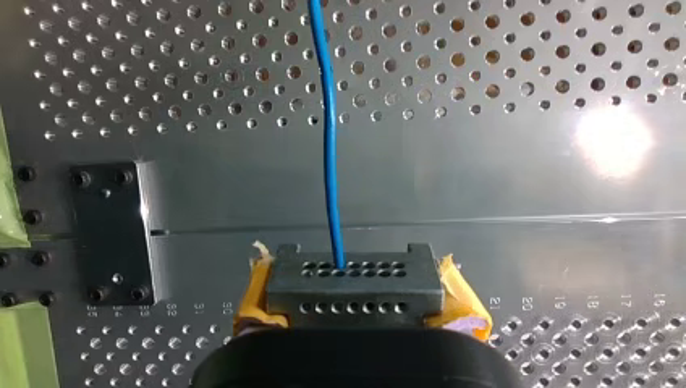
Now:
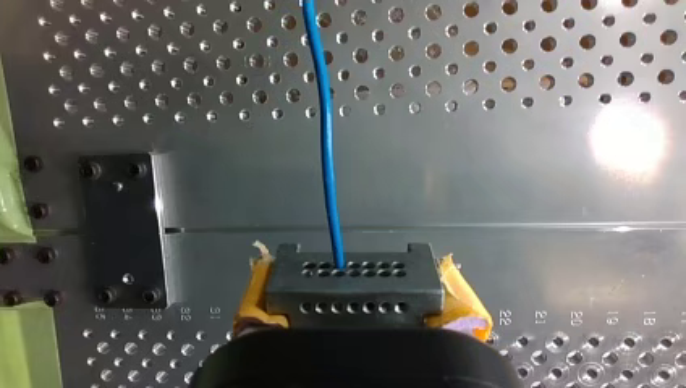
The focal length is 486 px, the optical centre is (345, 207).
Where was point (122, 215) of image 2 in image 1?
[110, 220]
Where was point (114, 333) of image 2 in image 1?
[105, 330]
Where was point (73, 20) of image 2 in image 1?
[62, 41]
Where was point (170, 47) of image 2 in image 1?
[152, 65]
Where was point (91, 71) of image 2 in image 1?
[79, 88]
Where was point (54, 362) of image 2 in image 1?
[49, 359]
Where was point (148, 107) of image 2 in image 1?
[132, 120]
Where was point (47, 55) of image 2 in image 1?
[38, 74]
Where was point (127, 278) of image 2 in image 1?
[116, 278]
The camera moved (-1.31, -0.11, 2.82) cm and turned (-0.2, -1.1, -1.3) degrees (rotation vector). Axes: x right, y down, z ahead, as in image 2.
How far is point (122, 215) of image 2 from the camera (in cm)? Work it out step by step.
In image 1: (110, 220)
Lens distortion: small
With the camera's turn undone = (110, 220) rotated by (0.2, 1.1, 1.3) degrees = (121, 213)
Shift in y = 213 - 215 = -2 px, too small to triangulate
Depth by eye ~ 30.6 cm
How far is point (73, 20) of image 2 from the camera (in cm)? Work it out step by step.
In image 1: (62, 41)
Lens distortion: small
With the camera's turn undone = (62, 41) rotated by (0.2, 1.1, 1.3) degrees = (78, 35)
Shift in y = 35 - 20 = 15 px
Pixels from centre = 35 - 207 = -172 px
Depth = (focal length * move down - pixels from centre * move ahead) / shift = (486 * (-0.11) - (-172) * 2.82) / 15 = (-53.46 - (-485.04)) / 15 = 431.58 / 15 = 28.8 cm
